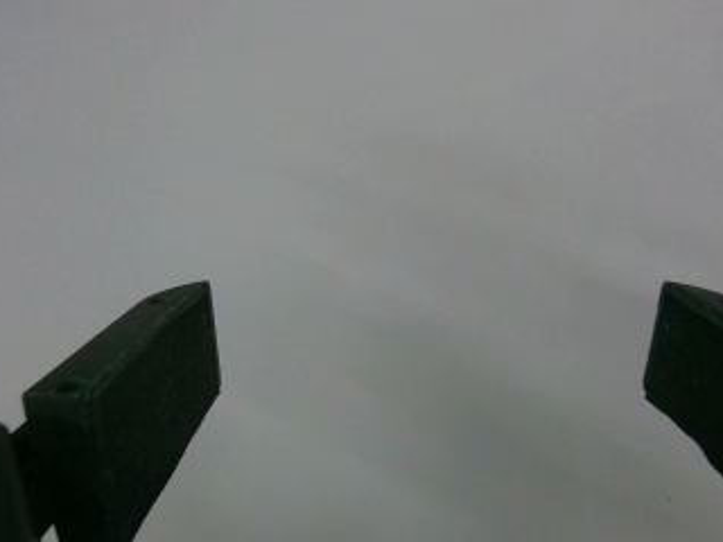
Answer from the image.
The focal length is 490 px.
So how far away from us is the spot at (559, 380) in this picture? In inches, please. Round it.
6
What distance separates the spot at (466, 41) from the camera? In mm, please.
225
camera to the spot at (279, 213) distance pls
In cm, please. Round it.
18
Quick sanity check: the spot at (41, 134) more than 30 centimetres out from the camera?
No
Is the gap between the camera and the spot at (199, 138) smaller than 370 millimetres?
Yes
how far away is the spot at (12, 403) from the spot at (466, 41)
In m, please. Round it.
0.22
